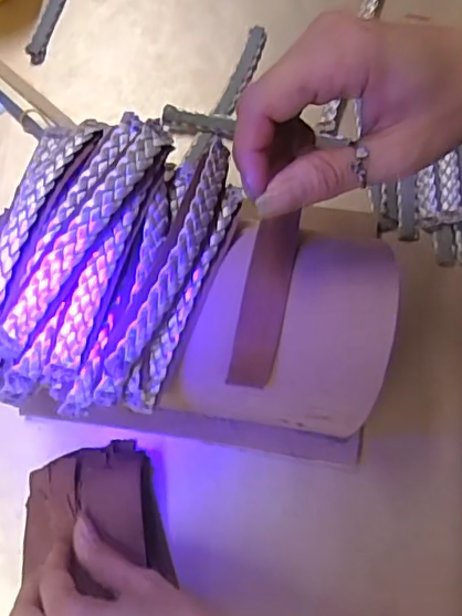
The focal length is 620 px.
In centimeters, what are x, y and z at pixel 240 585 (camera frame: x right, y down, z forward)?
(0.3, 16.1, 37.4)

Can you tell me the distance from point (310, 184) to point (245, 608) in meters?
0.25

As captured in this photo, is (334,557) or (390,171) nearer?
(390,171)

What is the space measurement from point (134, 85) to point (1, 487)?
294 mm

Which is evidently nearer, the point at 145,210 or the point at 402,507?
the point at 145,210

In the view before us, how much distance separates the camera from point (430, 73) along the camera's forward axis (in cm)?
24.4

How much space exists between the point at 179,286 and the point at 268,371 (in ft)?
0.20

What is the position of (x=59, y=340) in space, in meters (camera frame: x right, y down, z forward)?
(-0.077, 0.014, 0.269)

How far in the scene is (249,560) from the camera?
1.240 ft

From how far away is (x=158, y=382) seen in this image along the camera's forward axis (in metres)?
0.30

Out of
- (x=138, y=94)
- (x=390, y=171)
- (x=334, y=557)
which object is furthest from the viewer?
(x=138, y=94)

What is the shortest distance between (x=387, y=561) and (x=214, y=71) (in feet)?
1.12

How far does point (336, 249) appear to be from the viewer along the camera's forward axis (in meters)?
0.31

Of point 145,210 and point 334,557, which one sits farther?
point 334,557

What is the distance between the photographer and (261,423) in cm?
37.7

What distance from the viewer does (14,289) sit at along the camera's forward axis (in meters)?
0.27

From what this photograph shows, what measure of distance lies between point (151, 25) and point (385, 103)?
0.28 metres

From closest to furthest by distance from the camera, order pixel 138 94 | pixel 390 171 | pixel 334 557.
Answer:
pixel 390 171, pixel 334 557, pixel 138 94

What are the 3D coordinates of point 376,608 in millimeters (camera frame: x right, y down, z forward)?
(79, 167, 365)

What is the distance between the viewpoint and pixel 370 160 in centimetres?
25.4

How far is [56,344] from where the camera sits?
270 millimetres

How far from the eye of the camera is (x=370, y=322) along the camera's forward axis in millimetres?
297

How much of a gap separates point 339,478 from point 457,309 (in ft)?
0.43
